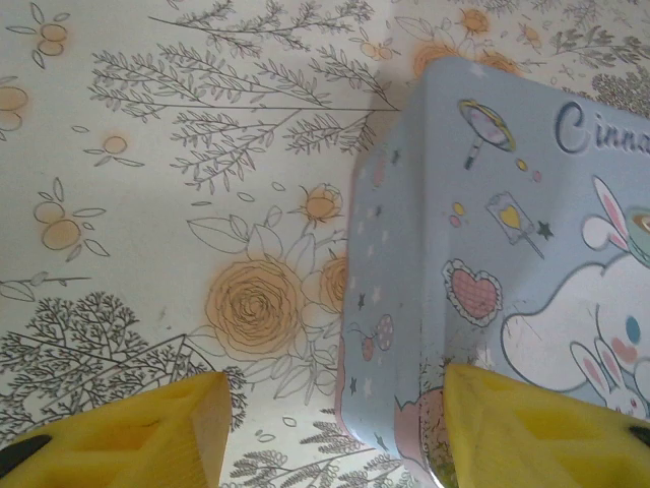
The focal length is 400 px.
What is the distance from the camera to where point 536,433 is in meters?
0.072

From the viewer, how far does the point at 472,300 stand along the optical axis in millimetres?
106

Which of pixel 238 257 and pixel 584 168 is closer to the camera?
pixel 584 168

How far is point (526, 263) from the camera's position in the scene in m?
0.113

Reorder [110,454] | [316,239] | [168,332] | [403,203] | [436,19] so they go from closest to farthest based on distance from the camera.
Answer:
1. [110,454]
2. [403,203]
3. [168,332]
4. [316,239]
5. [436,19]

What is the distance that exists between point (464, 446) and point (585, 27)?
0.332 meters

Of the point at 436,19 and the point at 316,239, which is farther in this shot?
the point at 436,19

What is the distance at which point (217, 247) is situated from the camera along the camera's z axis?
6.44 inches

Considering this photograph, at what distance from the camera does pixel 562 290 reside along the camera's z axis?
11.4cm

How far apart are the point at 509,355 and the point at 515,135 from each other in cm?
6.8

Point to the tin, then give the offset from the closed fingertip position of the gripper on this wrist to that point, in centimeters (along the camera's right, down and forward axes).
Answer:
[488, 203], offset (4.5, -4.6, 2.1)

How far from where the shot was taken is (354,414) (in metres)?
0.141

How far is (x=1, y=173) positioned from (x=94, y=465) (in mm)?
139

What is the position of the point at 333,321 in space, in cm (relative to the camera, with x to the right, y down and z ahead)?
(0.2, 3.3, 16.9)

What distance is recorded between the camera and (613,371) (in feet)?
0.362

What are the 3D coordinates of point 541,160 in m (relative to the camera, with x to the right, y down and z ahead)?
(0.068, -0.027, 0.125)

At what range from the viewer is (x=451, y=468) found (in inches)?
3.62

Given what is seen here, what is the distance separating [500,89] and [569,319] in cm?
7.4
